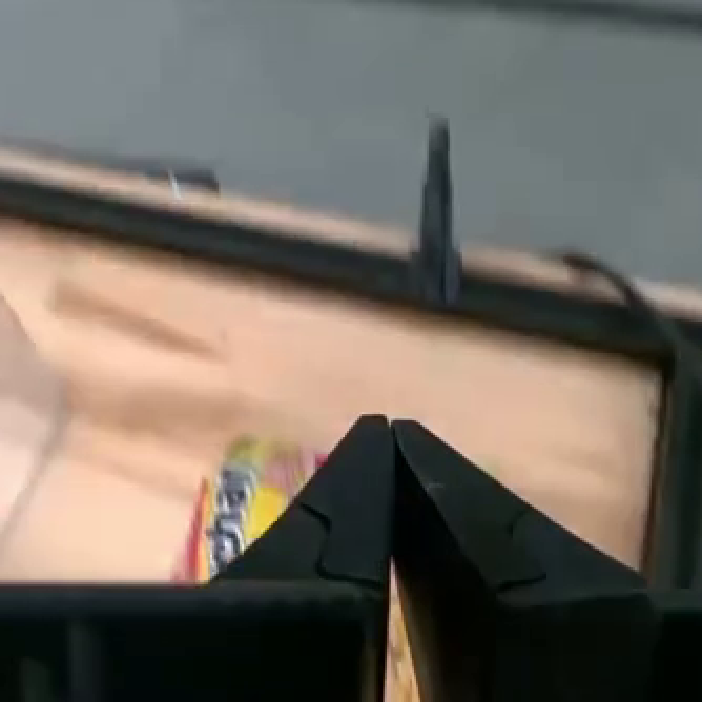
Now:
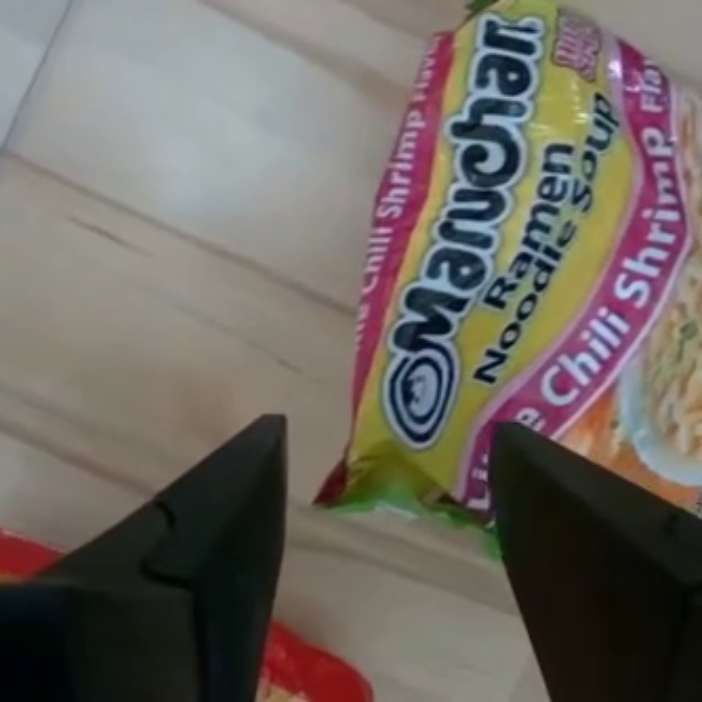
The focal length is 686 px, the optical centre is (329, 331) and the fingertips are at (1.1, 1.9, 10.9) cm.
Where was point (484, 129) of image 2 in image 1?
[219, 530]
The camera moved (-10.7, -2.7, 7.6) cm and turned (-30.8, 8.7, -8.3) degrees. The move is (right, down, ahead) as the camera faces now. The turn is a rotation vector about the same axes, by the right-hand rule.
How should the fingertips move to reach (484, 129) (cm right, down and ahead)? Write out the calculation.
In image 1: (219, 530)
Lens distortion: small
Without the rotation = (219, 530) rotated by (30.8, -8.7, 8.3) degrees = (106, 126)
Shift in x = 106 - 484 = -378 px
Pixels from centre = 106 - 329 = -223 px
Depth = (focal length * move right - pixels from centre * move ahead) / shift = (686 * (-10.7) - (-223) * 7.6) / (-378) = (-7340.2 - (-1694.8)) / (-378) = -5645.4 / (-378) = 14.9 cm
Right of the camera = (x - centre x) * depth / focal length = (484 - 329) * 14.9 / 686 = 3.4 cm
Down from the camera = (y - centre y) * depth / focal length = (129 - 331) * 14.9 / 686 = -4.4 cm
From the fingertips = (right, down, depth) - fingertips = (3.4, -4.4, 14.9) - (1.1, 1.9, 10.9) = (2.3, -6.3, 4.0) cm
Would closing now pinch that exact spot? no
